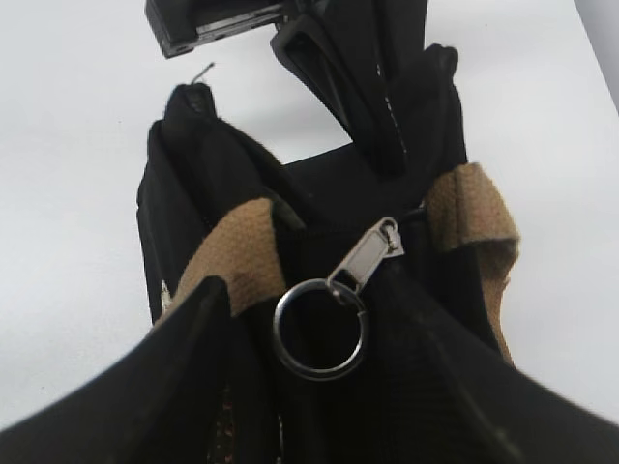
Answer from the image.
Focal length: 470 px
Prompt: What is the depth value of the zipper at (334,309)? Answer in a sentence.
Response: Relative to the camera, the zipper at (334,309) sits at a depth of 122 mm.

Prompt: What is the depth value of the point at (56,202)? Answer in a sentence.
Response: Relative to the camera, the point at (56,202) sits at a depth of 312 mm.

Prompt: What is the depth value of the point at (399,356)? Answer in a sentence.
Response: Relative to the camera, the point at (399,356) sits at a depth of 101 mm.

Prompt: What is the depth value of the point at (30,213)? Answer in a sentence.
Response: Relative to the camera, the point at (30,213) sits at a depth of 308 mm.

Prompt: What is the depth value of the point at (363,36)? Answer in a sentence.
Response: Relative to the camera, the point at (363,36) sits at a depth of 200 mm.

Prompt: What is the depth value of the point at (550,394)? Answer in a sentence.
Response: Relative to the camera, the point at (550,394) sits at a depth of 71 mm.

Prompt: Range to the point at (348,20)? Answer in a sentence.
Response: The point at (348,20) is at a depth of 198 mm.

Prompt: How far away does the point at (476,299) sit from the point where this was shot? Answer in a sentence.
Response: From where the picture was taken, the point at (476,299) is about 145 mm away.

